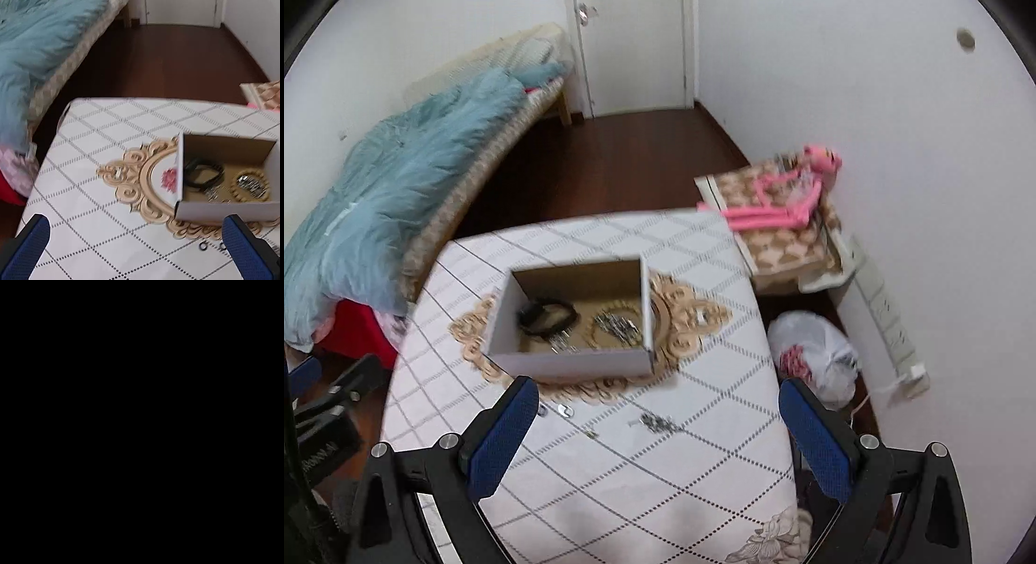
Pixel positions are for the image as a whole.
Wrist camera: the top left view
Looking from the camera, how much further away is the surface at (46, 23) than the surface at (137, 134)? Answer in meters. No need to be exact.

Roughly 0.25 m.

Estimate how far from the lens the surface at (27, 200) is. Answer in meters. No need to be exact.

About 0.59 m from the camera.

The surface at (61, 138) vs the surface at (219, 168), which is nearer the lens?

The surface at (219, 168).

Checking: how far is the surface at (177, 93) from my camera right now? Answer in meters. No need to be exact.

The camera is 1.26 m from the surface at (177, 93).

depth of the surface at (117, 43)
Answer in meters. No need to be exact.

Roughly 1.85 m from the viewpoint.

How far do you reckon the surface at (137, 134) is from the surface at (177, 93)? Answer in meters. No need to be exact.

Somewhere around 0.91 m.

